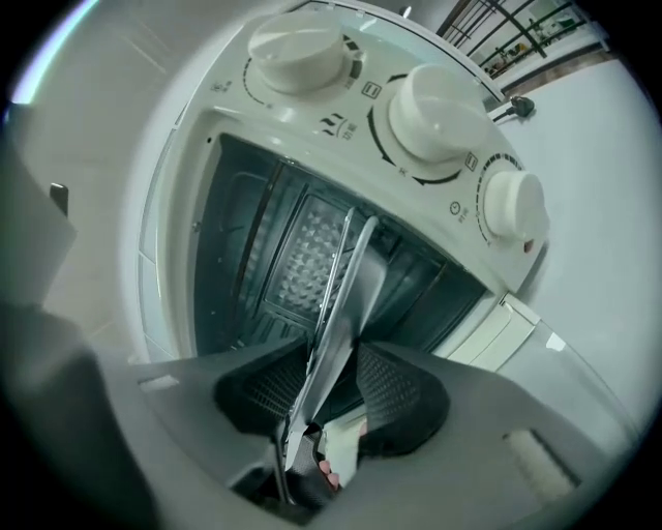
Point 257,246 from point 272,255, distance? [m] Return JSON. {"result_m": 0.034}
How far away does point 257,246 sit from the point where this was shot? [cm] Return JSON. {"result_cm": 28.1}
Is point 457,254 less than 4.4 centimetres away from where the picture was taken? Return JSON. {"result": false}
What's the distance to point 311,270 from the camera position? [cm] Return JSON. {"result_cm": 33.6}
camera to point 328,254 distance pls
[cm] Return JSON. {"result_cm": 32.1}
